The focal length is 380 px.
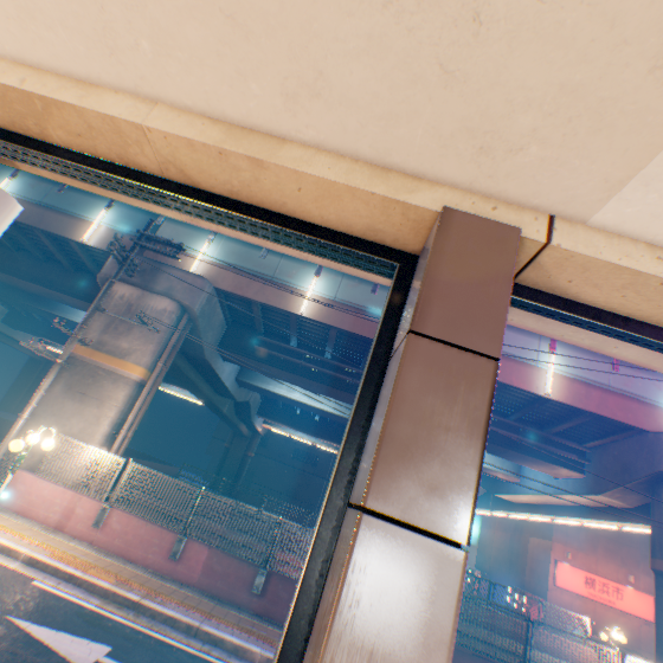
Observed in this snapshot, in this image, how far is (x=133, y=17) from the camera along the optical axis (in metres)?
1.35

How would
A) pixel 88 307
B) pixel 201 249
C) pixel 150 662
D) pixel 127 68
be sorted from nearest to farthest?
1. pixel 127 68
2. pixel 150 662
3. pixel 201 249
4. pixel 88 307

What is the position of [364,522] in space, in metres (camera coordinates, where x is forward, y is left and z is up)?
(1.04, -0.09, -0.52)

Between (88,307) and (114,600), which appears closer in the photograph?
(114,600)

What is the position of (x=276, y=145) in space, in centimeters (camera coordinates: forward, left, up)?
(161, 24, 80)

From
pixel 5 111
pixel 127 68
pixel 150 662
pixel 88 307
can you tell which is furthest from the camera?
pixel 88 307

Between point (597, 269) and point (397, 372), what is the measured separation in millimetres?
976

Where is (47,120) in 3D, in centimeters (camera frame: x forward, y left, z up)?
(178, 137, 102)

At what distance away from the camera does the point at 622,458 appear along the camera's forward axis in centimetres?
1531

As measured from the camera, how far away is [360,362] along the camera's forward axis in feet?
60.5

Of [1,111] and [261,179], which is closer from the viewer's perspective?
[261,179]

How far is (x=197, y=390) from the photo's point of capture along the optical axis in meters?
23.4

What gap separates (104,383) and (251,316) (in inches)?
267

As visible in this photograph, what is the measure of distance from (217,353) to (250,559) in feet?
34.0

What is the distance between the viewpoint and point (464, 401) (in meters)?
1.20

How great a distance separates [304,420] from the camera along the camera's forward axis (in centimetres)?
3356

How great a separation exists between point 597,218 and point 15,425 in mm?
14102

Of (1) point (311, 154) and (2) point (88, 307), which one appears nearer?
(1) point (311, 154)

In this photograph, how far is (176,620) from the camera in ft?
25.6

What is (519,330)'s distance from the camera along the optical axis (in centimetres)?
1579

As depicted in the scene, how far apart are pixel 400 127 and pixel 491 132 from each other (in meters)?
0.32

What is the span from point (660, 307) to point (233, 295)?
52.8ft

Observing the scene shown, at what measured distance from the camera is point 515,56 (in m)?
1.11
